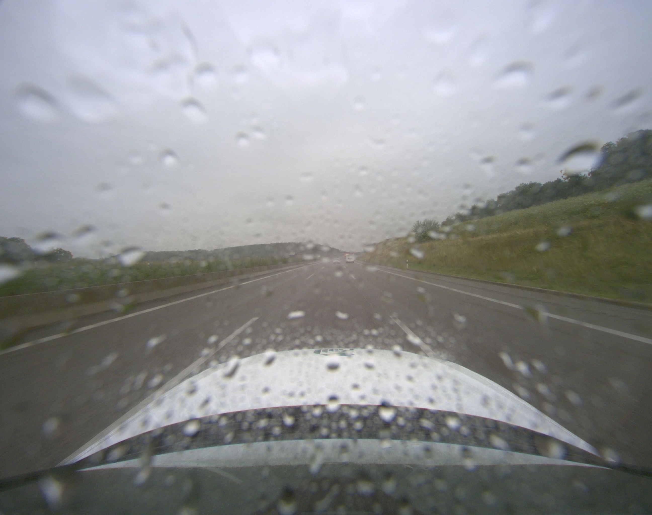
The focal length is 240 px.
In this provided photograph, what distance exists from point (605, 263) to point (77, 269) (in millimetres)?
20609

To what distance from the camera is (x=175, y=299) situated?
9619mm

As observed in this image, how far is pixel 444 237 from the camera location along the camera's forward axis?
165 ft

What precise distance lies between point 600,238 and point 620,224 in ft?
4.10

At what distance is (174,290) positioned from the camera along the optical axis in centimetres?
1054

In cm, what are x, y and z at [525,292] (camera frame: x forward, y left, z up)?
(984, -786, -144)

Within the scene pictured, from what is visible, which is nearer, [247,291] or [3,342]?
[3,342]

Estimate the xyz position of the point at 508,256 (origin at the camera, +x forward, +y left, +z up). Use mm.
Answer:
(18381, -13410, -23)

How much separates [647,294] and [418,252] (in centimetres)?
3409

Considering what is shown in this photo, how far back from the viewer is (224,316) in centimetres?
653

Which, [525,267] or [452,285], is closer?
[452,285]

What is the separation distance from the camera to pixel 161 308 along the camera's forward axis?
7.80 meters

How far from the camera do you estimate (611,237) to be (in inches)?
499

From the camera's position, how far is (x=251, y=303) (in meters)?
8.43

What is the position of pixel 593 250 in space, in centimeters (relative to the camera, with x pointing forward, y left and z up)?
(1271, -1367, 27)

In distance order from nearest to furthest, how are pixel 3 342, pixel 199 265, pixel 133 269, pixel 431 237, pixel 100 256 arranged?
pixel 3 342 < pixel 100 256 < pixel 133 269 < pixel 199 265 < pixel 431 237

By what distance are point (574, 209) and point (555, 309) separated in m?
25.3

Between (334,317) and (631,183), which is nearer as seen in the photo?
(334,317)

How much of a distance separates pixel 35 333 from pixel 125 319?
154 centimetres

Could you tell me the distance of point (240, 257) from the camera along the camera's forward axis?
71.2 feet

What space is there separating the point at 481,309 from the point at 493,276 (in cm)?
1237

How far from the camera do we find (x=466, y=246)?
27271 mm

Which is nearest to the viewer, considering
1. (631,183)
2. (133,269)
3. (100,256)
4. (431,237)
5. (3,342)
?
(3,342)
